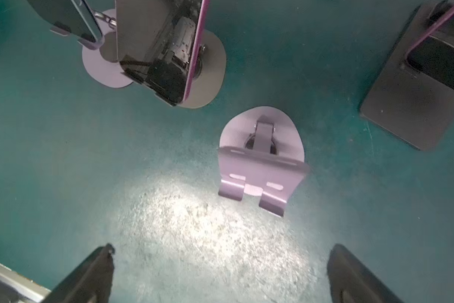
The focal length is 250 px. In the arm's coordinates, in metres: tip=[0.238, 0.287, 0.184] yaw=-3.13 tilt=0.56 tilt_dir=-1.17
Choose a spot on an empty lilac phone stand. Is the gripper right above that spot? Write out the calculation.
Empty lilac phone stand: at (260, 164)
Where the gripper would land: (255, 176)
Gap right in the picture ≈ 0.012 m
Gap up in the picture ≈ 0.026 m
Picture right, in the arm's axes = (cos(yaw), sin(yaw)) = (cos(-3.13), sin(-3.13)) = (-1.000, -0.012)
Picture up, in the arm's axes = (-sin(yaw), cos(yaw)) = (0.012, -1.000)
Move = gap right · picture right + gap up · picture up = 0.012 · (-1.000, -0.012) + 0.026 · (0.012, -1.000) = (-0.012, -0.026) m
Goal = tip + move = (0.238, 0.287) + (-0.012, -0.026) = (0.226, 0.261) m
Length of the move = √((-0.012)² + (-0.026)²) = 0.029 m
Lined up (within 0.02 m)? 0.029 ≥ 0.02, so no
